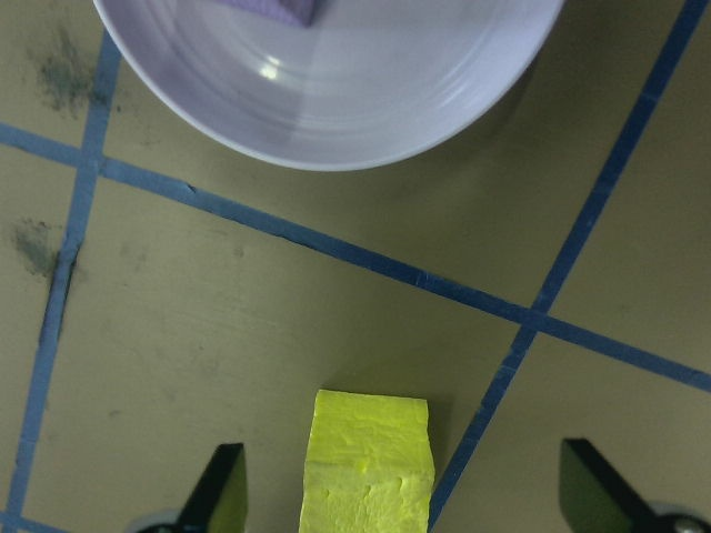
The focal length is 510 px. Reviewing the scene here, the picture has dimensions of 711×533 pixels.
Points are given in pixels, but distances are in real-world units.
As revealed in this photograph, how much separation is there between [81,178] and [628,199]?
0.271m

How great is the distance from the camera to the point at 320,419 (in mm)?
261

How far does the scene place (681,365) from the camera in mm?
281

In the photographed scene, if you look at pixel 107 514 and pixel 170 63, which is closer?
pixel 170 63

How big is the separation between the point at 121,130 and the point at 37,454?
201mm

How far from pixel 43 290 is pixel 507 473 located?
0.279 m

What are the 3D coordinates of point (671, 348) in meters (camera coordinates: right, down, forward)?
(0.168, 0.046, 0.278)

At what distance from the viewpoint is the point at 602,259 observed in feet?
0.864

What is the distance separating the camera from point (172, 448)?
30.0 centimetres

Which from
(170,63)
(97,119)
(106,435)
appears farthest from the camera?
(106,435)

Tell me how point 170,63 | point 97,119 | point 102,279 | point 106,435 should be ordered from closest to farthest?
point 170,63
point 97,119
point 102,279
point 106,435

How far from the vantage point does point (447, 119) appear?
8.78 inches

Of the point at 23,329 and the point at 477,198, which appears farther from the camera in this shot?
the point at 23,329

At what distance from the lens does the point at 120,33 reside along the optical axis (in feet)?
0.687

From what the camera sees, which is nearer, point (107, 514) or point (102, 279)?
point (102, 279)

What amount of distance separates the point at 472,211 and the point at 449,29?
85 mm

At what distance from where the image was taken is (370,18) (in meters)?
0.227

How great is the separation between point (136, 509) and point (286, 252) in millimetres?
192

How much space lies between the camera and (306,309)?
27.3cm

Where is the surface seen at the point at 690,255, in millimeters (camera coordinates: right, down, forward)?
(169, -4, 263)

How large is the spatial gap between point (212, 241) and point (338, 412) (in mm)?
110

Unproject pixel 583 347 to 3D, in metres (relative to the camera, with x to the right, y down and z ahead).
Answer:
(0.120, 0.045, 0.278)

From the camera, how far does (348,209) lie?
25.7 cm
